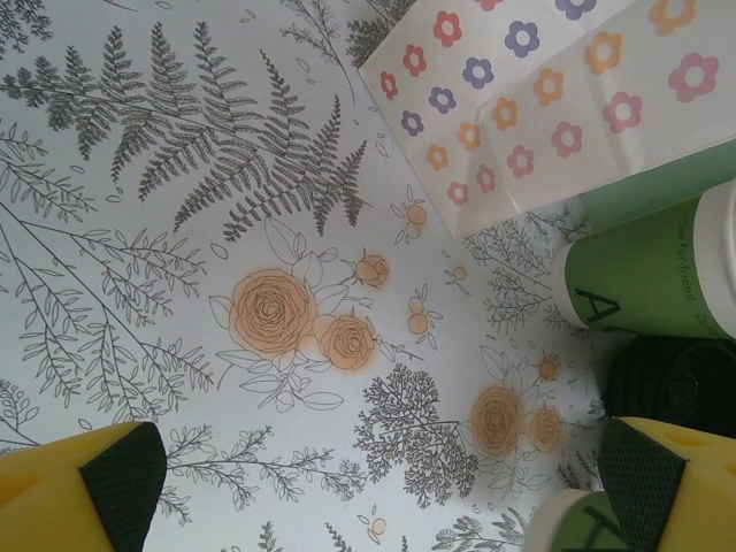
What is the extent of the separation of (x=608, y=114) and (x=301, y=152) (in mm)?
138

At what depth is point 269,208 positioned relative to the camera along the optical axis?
8.43 inches

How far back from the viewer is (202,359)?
0.624 ft

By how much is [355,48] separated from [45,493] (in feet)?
0.818

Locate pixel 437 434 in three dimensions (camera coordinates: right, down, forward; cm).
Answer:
(3.5, 8.5, 24.1)

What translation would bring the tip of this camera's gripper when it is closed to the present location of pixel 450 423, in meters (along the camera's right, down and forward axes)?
(0.041, 0.046, 0.152)

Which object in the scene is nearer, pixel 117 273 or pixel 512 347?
pixel 117 273

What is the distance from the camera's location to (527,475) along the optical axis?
0.267 metres

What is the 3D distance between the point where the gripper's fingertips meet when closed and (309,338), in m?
0.125

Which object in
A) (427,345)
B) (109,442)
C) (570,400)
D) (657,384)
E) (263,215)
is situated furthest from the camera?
(570,400)

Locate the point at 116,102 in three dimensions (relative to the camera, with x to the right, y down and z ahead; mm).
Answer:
(-108, -74, 188)

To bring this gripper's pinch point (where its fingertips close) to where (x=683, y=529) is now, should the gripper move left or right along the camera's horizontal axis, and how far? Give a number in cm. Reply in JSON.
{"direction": "right", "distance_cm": 4.8}

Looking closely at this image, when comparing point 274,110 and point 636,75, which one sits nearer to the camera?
point 636,75

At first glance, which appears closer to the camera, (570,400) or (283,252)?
(283,252)

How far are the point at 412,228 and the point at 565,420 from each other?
0.532 ft

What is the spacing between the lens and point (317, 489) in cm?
20.5

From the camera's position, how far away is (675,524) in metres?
0.072

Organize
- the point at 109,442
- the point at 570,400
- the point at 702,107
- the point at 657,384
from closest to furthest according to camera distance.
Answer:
1. the point at 109,442
2. the point at 702,107
3. the point at 657,384
4. the point at 570,400

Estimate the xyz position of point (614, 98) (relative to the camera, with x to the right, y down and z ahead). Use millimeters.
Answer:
(90, -66, 164)

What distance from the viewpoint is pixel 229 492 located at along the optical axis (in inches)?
7.37

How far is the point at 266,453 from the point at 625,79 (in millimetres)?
206

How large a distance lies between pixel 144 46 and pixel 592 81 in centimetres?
18.9

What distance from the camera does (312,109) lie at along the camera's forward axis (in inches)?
9.17

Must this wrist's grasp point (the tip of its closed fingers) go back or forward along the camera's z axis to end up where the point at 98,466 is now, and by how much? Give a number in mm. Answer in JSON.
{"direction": "back", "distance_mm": 19}

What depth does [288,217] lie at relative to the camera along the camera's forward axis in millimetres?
218

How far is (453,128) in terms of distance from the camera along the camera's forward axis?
0.226 m

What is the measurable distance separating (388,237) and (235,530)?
0.155 metres
